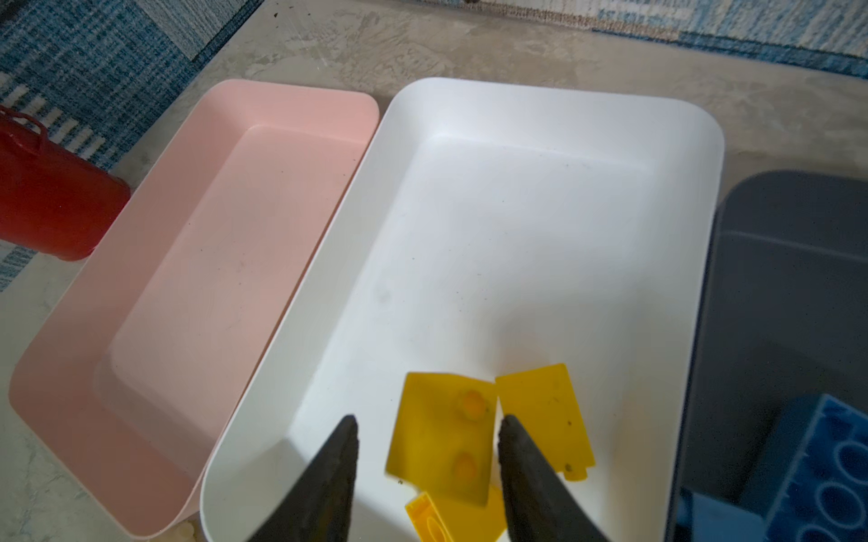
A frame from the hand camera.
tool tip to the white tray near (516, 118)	18.8 cm
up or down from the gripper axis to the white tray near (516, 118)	up
